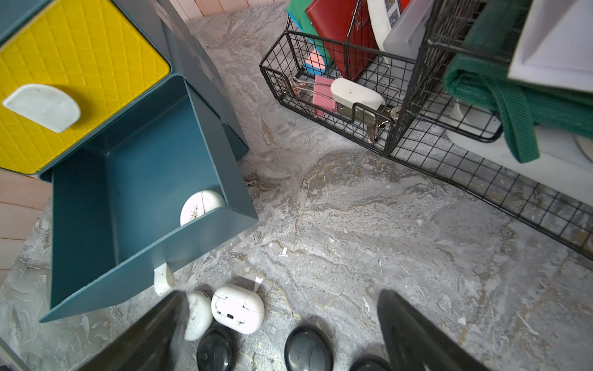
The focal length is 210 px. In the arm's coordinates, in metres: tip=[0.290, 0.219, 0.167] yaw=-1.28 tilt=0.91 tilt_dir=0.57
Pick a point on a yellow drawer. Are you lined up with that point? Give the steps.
Yellow drawer: at (79, 49)
Spot straight below the gripper: (332, 286)
Gap right in the picture ≈ -0.148 m
Gap up in the picture ≈ 0.155 m
Picture right, in the arm's axes = (cos(yaw), sin(yaw)) = (cos(-1.28), sin(-1.28)) = (0.287, -0.958)
Picture up, in the arm's axes = (-sin(yaw), cos(yaw)) = (0.958, 0.287)
Move = gap right × picture right + gap up × picture up = -0.148 × (0.287, -0.958) + 0.155 × (0.958, 0.287) = (0.106, 0.186) m
Target = tip + move = (0.290, 0.219) + (0.106, 0.186) = (0.396, 0.405) m
Length of the move = √(0.106² + 0.186²) = 0.214 m
Lined up (within 0.02 m)? 0.214 ≥ 0.02, so no
